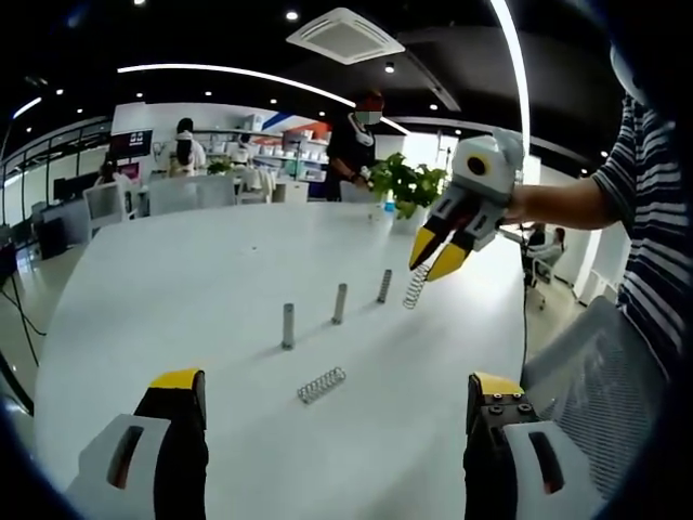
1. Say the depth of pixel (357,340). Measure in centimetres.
28.2 centimetres.
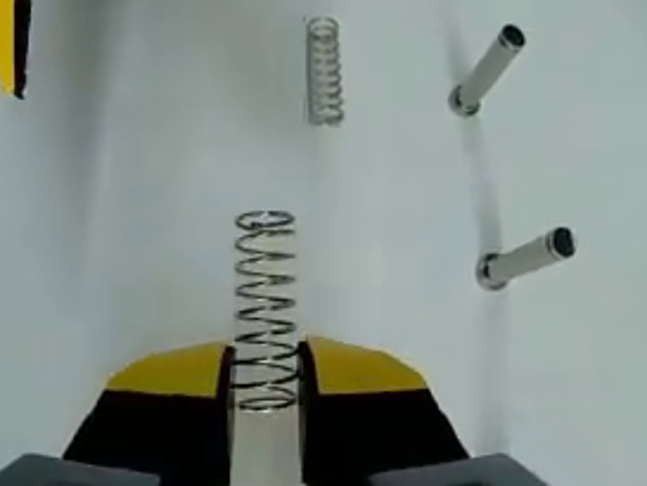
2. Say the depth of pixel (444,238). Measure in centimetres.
22.0 centimetres.
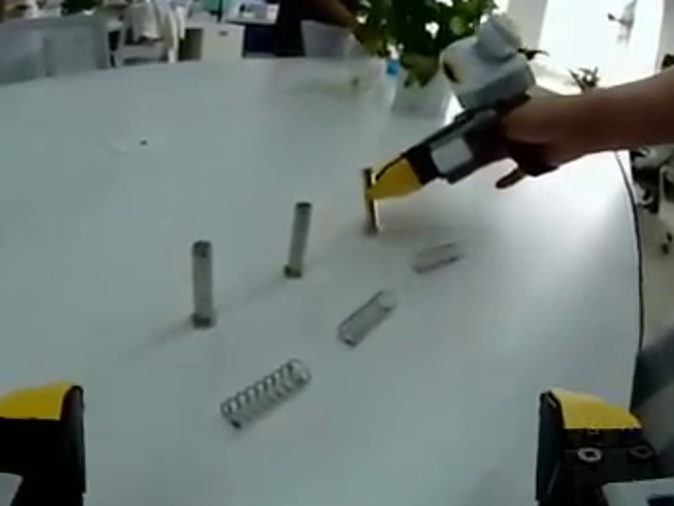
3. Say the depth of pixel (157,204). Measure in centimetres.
35.7 centimetres.
